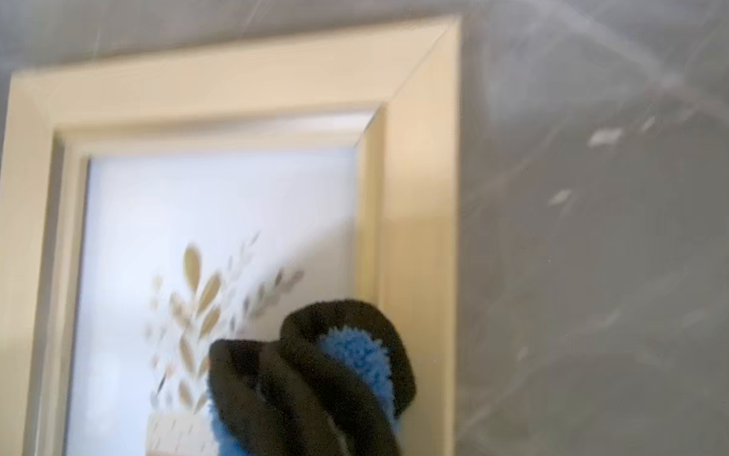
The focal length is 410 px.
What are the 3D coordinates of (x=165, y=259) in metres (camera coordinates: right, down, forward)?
(-0.064, 0.010, 0.123)

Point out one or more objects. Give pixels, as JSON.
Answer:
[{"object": "bunched blue cloth", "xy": [356, 359]}]

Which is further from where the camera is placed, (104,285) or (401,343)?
(104,285)

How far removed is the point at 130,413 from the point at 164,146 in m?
0.08

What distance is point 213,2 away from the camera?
0.434 ft

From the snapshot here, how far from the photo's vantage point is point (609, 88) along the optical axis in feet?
0.38

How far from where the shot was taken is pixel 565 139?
0.12m

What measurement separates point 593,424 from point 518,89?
81 mm

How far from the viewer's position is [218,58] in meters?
0.12

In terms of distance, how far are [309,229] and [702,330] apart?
97 mm

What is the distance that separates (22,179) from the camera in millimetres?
124

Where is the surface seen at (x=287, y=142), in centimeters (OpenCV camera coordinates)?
(-2.4, -2.4, 12.0)

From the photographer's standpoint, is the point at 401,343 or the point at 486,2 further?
the point at 486,2

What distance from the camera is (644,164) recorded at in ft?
0.38

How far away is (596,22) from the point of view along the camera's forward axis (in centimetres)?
11.9

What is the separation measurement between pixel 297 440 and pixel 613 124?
0.10 m

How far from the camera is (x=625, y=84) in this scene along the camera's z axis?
0.12 m
